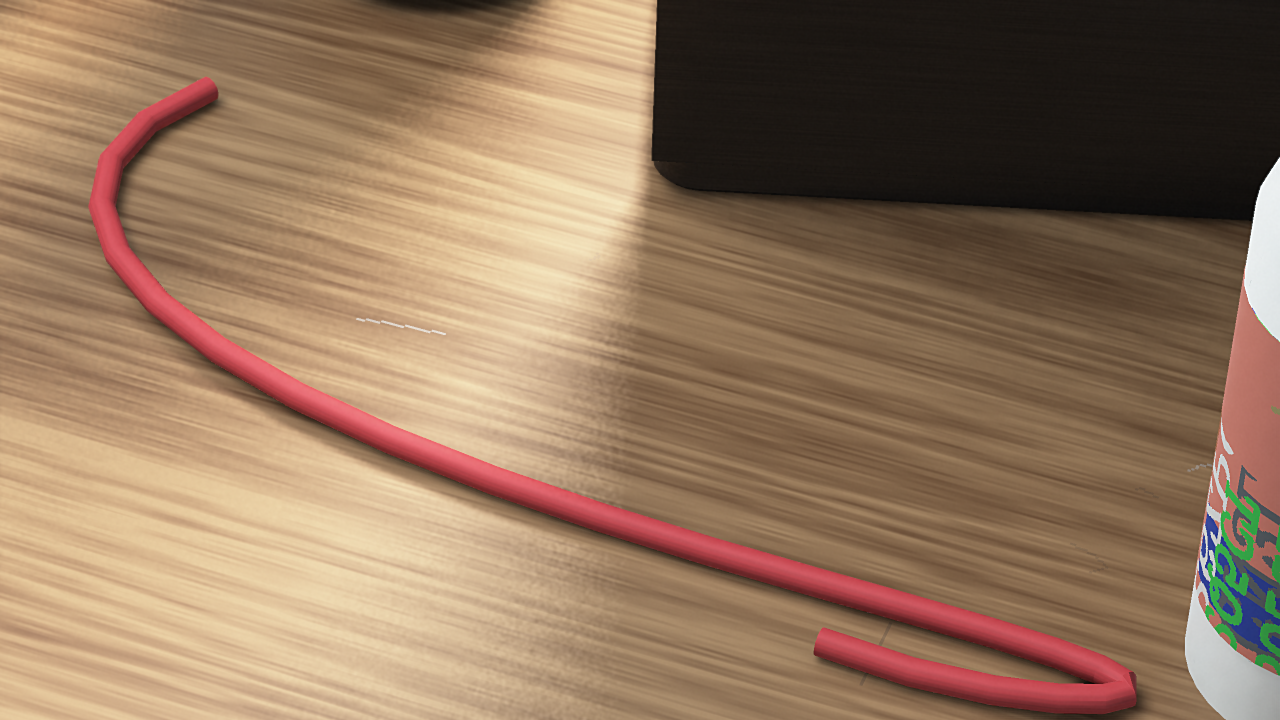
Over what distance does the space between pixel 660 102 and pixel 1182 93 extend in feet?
0.30

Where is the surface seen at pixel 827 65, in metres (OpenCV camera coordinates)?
(0.033, -0.051, 0.712)

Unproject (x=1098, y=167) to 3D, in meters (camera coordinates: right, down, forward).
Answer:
(0.081, -0.034, 0.727)

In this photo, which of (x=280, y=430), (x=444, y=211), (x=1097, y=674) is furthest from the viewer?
(x=444, y=211)

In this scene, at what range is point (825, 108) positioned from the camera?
72.0cm

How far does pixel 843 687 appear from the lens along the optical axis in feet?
2.12

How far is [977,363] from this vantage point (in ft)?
2.31

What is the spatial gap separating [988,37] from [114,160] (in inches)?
6.21

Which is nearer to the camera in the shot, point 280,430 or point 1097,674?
point 1097,674

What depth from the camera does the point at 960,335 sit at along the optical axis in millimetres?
711

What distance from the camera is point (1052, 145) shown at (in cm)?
72.3

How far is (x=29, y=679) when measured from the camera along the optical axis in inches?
25.24

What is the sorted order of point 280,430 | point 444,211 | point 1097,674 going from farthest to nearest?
1. point 444,211
2. point 280,430
3. point 1097,674

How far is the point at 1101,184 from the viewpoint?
730mm

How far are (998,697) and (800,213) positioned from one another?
127 millimetres

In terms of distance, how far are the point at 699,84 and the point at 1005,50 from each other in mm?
54

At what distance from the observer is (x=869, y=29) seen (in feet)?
2.31

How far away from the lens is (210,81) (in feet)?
2.47

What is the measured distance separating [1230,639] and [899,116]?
13.1 centimetres

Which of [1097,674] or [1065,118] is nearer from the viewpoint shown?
[1097,674]

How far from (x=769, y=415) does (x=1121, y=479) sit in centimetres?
6.0

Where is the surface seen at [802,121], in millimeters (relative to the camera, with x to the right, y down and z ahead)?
(29, -42, 722)
